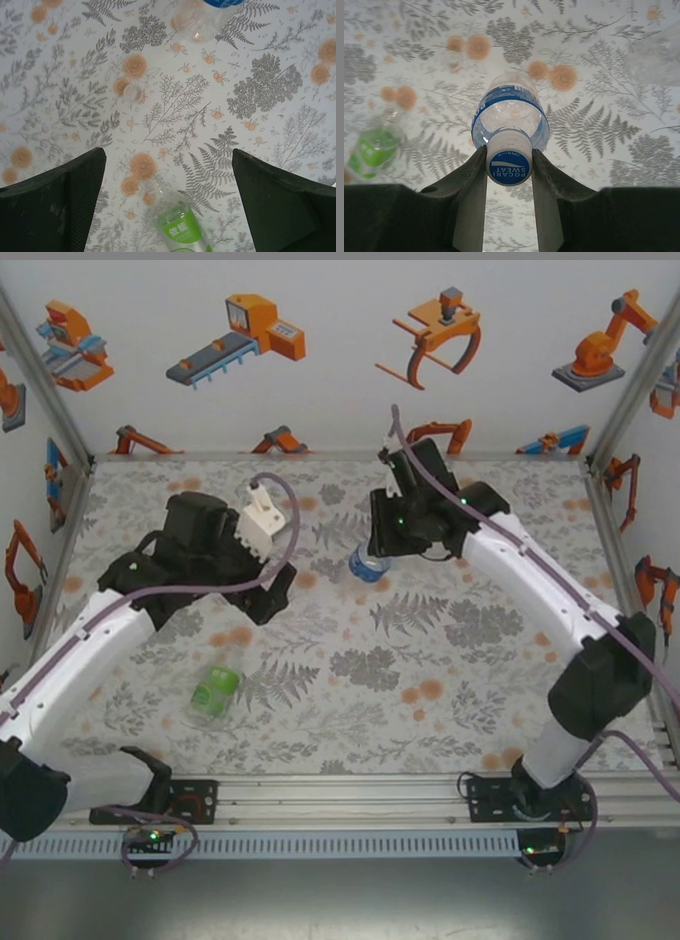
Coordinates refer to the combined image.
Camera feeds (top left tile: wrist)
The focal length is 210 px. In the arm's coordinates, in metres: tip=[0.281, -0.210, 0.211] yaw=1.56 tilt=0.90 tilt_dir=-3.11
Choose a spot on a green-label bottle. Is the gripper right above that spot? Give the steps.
Green-label bottle: pixel (177, 223)
Where the gripper would land: (174, 140)
Error right in the picture ≈ 0.005 m
Error up in the picture ≈ -0.118 m
Picture right, in the arm's axes = (cos(yaw), sin(yaw)) = (cos(1.56), sin(1.56)) = (0.011, 1.000)
Picture up, in the arm's axes = (-sin(yaw), cos(yaw)) = (-1.000, 0.011)
Move = error right × picture right + error up × picture up = 0.005 × (0.011, 1.000) + (-0.118) × (-1.000, 0.011) = (0.118, 0.004) m
New position = tip + move = (0.281, -0.210) + (0.118, 0.004) = (0.399, -0.206) m
Length of the move = √(0.118² + 0.004²) = 0.118 m
Lined up (within 0.02 m)? 0.118 ≥ 0.02, so no
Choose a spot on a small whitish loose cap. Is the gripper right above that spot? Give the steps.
Small whitish loose cap: pixel (131, 93)
Where the gripper would land: (174, 140)
Error right in the picture ≈ -0.074 m
Error up in the picture ≈ 0.080 m
Picture right, in the arm's axes = (cos(yaw), sin(yaw)) = (cos(1.56), sin(1.56)) = (0.011, 1.000)
Picture up, in the arm's axes = (-sin(yaw), cos(yaw)) = (-1.000, 0.011)
Move = error right × picture right + error up × picture up = -0.074 × (0.011, 1.000) + 0.080 × (-1.000, 0.011) = (-0.081, -0.073) m
New position = tip + move = (0.281, -0.210) + (-0.081, -0.073) = (0.200, -0.283) m
Length of the move = √((-0.081)² + (-0.073)²) = 0.109 m
Lined up (within 0.02 m)? 0.109 ≥ 0.02, so no
